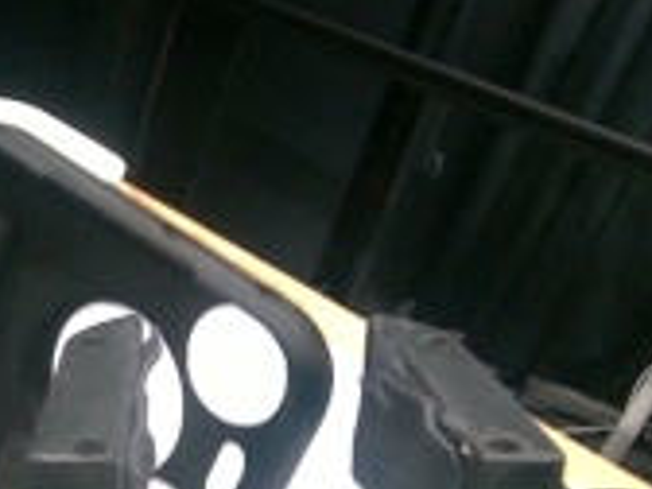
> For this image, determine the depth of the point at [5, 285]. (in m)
0.14
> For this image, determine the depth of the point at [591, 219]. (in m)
2.09
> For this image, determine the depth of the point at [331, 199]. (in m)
1.66
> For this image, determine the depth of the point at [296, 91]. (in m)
1.63
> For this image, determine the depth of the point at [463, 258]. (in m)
2.23
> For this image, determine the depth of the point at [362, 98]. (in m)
1.59
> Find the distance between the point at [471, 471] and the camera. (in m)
0.07
